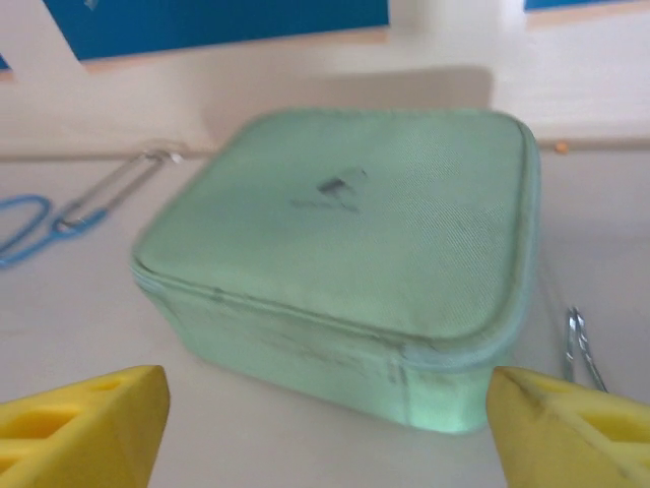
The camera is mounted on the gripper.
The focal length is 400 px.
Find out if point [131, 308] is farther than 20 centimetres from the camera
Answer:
Yes
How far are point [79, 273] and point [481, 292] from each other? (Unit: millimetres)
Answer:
393
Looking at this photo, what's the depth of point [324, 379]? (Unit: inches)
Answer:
9
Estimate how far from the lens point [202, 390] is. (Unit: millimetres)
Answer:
288
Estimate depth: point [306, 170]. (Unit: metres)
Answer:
0.31
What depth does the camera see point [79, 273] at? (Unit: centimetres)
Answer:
41
